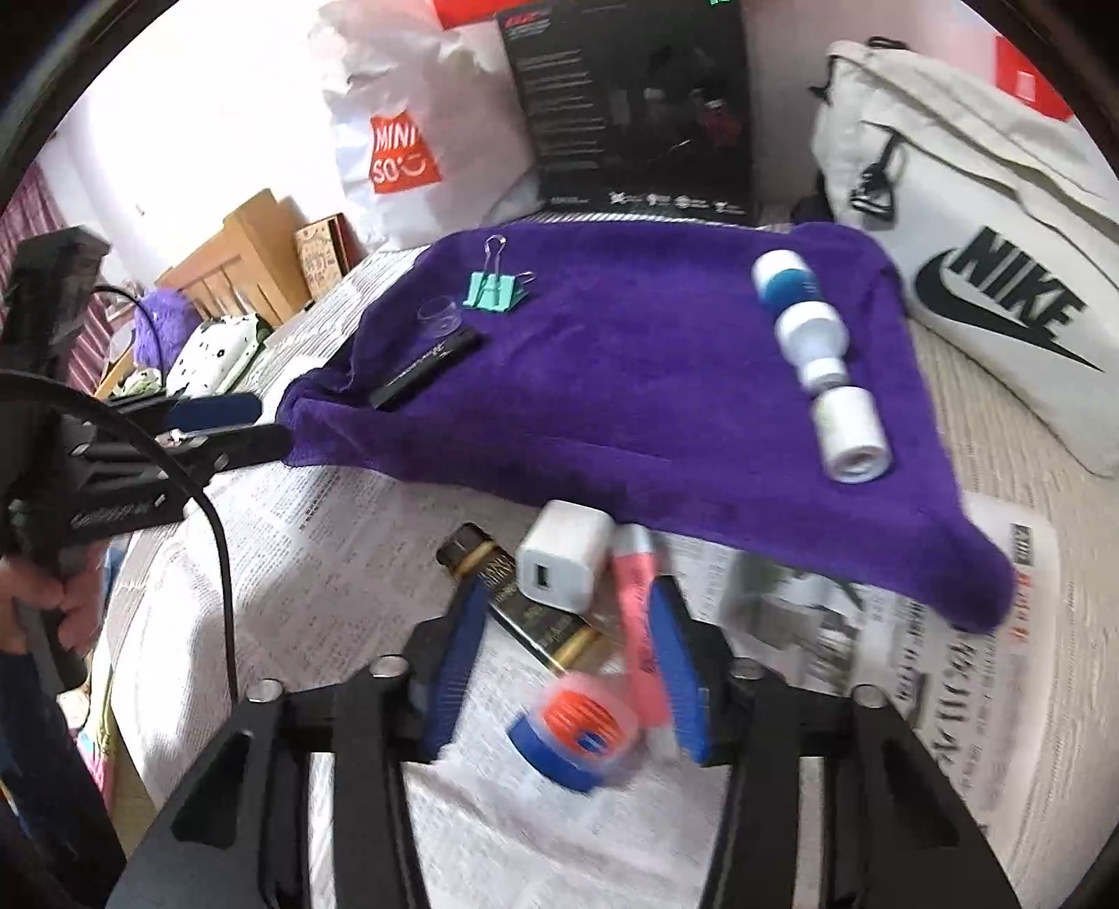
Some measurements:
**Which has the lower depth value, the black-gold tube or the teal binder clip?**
black-gold tube

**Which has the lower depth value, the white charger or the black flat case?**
white charger

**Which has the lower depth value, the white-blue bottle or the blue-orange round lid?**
blue-orange round lid

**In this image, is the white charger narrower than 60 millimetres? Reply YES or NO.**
YES

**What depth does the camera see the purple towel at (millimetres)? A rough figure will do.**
224

